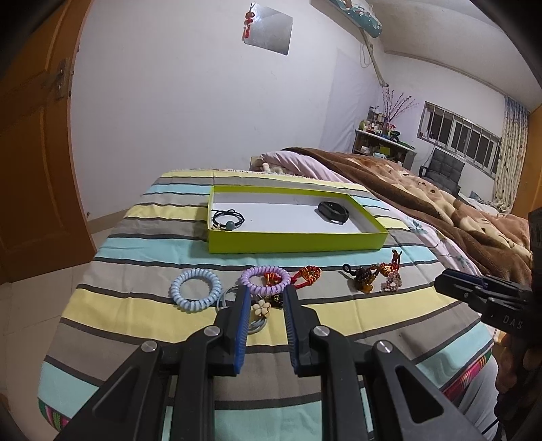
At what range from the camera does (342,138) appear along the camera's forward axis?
83.07 inches

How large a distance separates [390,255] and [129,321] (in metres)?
0.381

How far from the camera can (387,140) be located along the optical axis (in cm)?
198.0

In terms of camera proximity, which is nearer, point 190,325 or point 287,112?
point 190,325

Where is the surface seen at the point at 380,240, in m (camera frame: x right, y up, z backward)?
(0.182, -0.005, -0.306)

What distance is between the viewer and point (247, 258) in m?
0.259

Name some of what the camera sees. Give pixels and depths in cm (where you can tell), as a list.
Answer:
- lilac spiral hair tie [266, 275]
- cream flower charm [259, 309]: 18.5 cm
- pale blue spiral hair tie [195, 289]
- striped bedspread [128, 216]: 29.3 cm
- red knotted cord bracelet [307, 276]

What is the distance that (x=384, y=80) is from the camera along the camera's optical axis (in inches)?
75.20

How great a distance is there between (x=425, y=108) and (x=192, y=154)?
2781 millimetres

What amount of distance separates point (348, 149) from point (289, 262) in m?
2.519

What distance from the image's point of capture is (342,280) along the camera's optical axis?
250 millimetres

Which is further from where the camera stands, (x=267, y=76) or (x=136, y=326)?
(x=267, y=76)

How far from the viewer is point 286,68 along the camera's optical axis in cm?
122.4

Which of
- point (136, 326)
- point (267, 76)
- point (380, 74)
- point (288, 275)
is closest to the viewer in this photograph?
point (136, 326)

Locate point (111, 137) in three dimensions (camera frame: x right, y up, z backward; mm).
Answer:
(-883, 562, -823)

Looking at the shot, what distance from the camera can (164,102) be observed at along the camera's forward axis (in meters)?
0.913

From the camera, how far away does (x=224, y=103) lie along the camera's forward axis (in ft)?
3.756

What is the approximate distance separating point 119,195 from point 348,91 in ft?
7.667
